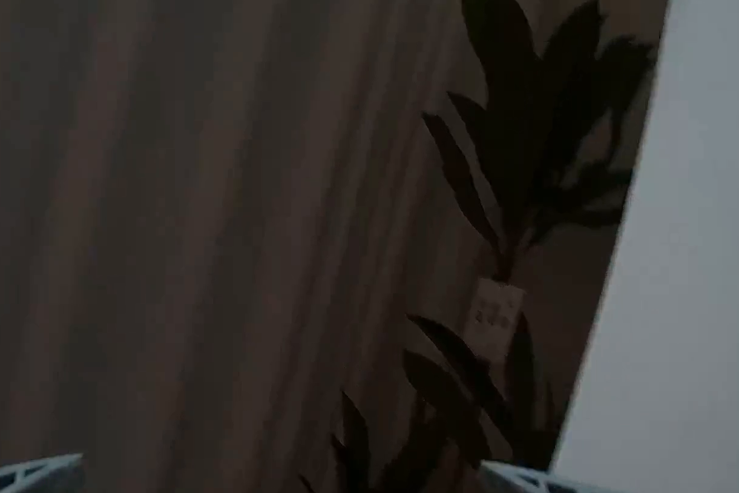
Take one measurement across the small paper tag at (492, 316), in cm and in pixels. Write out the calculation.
True size: about 12.7 cm
Edges: (480, 358), (502, 283)
Apparent size = sqrt((502 - 480)^2 + (358 - 283)^2) = 78 px
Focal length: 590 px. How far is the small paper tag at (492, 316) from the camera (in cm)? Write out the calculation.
Depth = focal length * true size / apparent size = 590 * 12.7 / 78 = 96.1 cm
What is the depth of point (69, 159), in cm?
91.7
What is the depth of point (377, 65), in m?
1.106
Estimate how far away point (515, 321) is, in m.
0.941
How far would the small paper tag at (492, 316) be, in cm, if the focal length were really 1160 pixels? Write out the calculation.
Depth = focal length * true size / apparent size = 1160 * 12.7 / 78 = 188.9 cm
